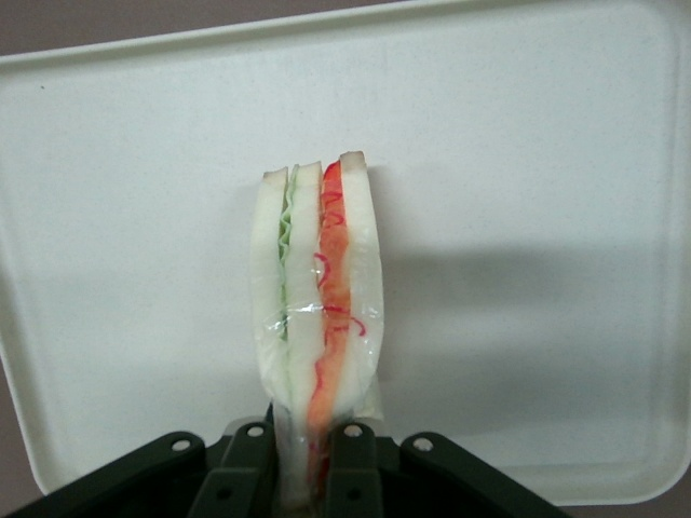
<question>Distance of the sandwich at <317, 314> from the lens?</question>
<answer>14.3 cm</answer>
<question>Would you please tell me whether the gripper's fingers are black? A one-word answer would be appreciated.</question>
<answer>Yes</answer>
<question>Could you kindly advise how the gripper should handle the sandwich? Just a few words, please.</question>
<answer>Grip gently to avoid squashing it.</answer>
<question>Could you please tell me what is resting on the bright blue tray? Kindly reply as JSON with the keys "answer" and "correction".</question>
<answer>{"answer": "a sandwich", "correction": "The tray is white, not bright blue."}</answer>
